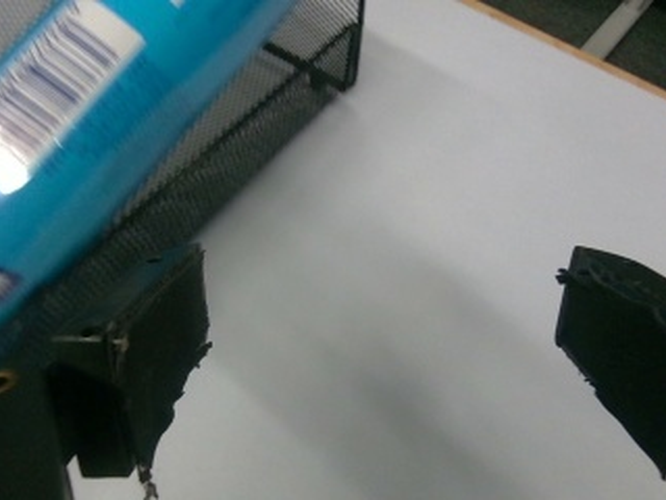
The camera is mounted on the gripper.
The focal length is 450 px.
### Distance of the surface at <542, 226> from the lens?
24.9 centimetres, roughly.

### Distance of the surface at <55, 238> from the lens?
15.3 centimetres, roughly.

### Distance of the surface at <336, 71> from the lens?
26.1 centimetres, roughly.

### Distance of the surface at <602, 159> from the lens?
27.3 centimetres, roughly.

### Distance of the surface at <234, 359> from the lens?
20.7 centimetres, roughly.

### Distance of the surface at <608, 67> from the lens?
31.5 centimetres, roughly.

